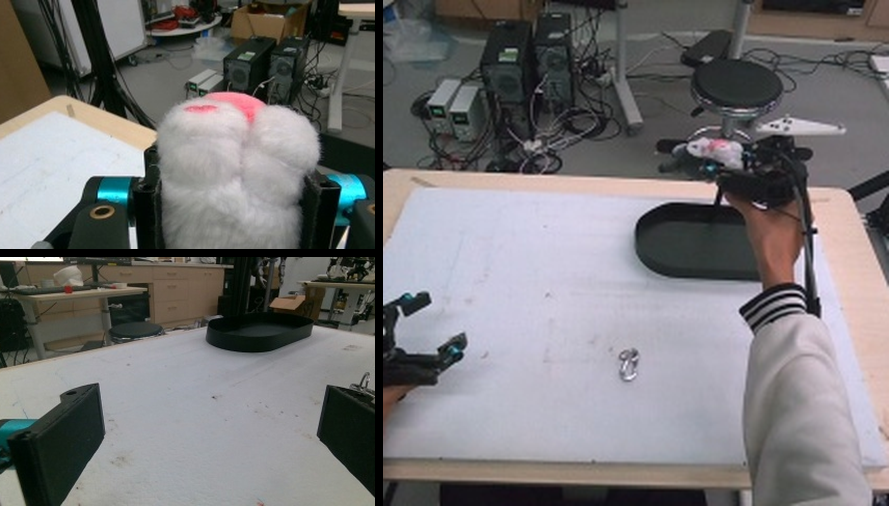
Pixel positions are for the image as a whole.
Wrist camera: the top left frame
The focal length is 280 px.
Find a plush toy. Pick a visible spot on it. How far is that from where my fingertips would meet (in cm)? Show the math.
Where the fingertips would meet: at (216, 169), depth ≈ 11.2 cm
Plush toy: at (234, 193), depth ≈ 7.8 cm
Forward = object depth − fingertip depth = 7.8 − 11.2 = -3.4 cm
Right of the fingertips ≈ 0.2 cm
Down from the fingertips ≈ 0.4 cm
Straight-line distance = √(forward² + right² + down²) = √((-3.4)² + 0.2² + 0.4²) = 3.4 cm
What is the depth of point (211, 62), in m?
2.400
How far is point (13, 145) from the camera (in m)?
0.530
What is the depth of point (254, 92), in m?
1.633
